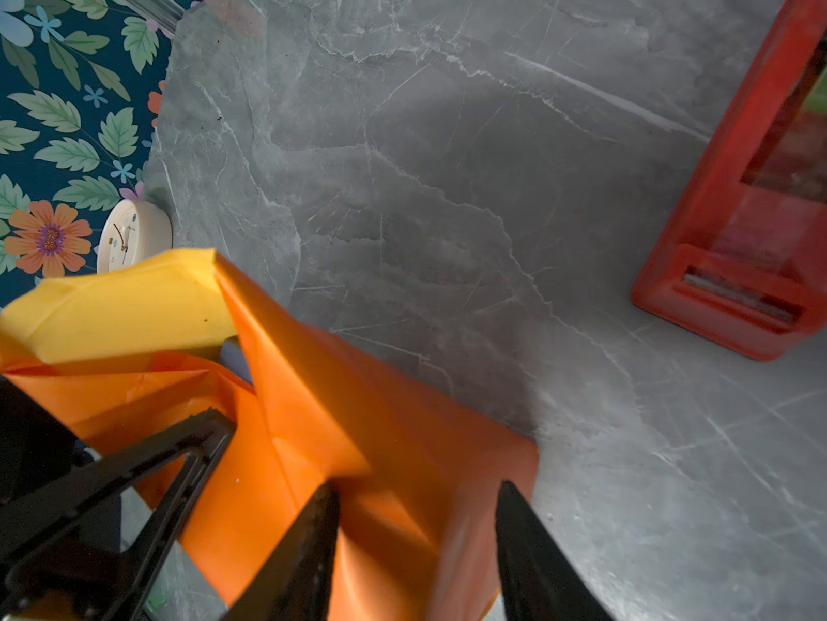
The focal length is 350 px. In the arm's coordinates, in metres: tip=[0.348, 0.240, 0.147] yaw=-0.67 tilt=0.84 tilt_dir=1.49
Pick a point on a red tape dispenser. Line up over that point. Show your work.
Red tape dispenser: at (762, 231)
Going straight down, the gripper lands at: (407, 500)
Error right in the image ≈ 0.101 m
Error up in the image ≈ 0.080 m
Image right, in the arm's axes = (cos(yaw), sin(yaw)) = (cos(-0.67), sin(-0.67)) = (0.784, -0.621)
Image up, in the arm's axes = (-sin(yaw), cos(yaw)) = (0.621, 0.784)
Move = error right * image right + error up * image up = 0.101 * (0.784, -0.621) + 0.080 * (0.621, 0.784) = (0.129, 0.000) m
Goal = tip + move = (0.348, 0.240) + (0.129, 0.000) = (0.477, 0.240) m
Distance to move = sqrt(0.129^2 + 0.000^2) = 0.129 m
Lined up already (within 0.02 m)? 0.129 >= 0.02, so no
